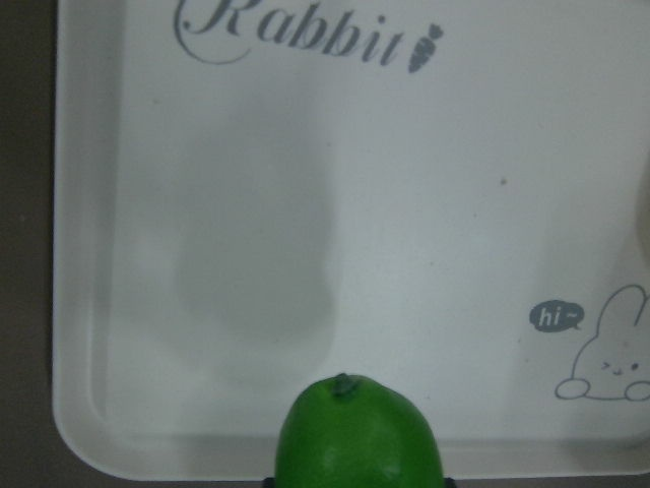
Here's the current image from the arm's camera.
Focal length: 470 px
Q1. Camera distance of the spot at 346,87?
Options: 79 millimeters | 161 millimeters
A1. 161 millimeters

Q2. How far is the spot at 453,27 from the spot at 597,108?
Options: 410 millimeters | 68 millimeters | 225 millimeters | 124 millimeters
A2. 68 millimeters

Q3. Estimate the real-world distance between the spot at 606,224 and the spot at 346,87.
Options: 127 millimeters | 261 millimeters
A3. 127 millimeters

Q4. Checking: how far is the spot at 362,249 from my camera right now?
Options: 87 millimeters | 41 millimeters | 183 millimeters | 20 millimeters
A4. 183 millimeters

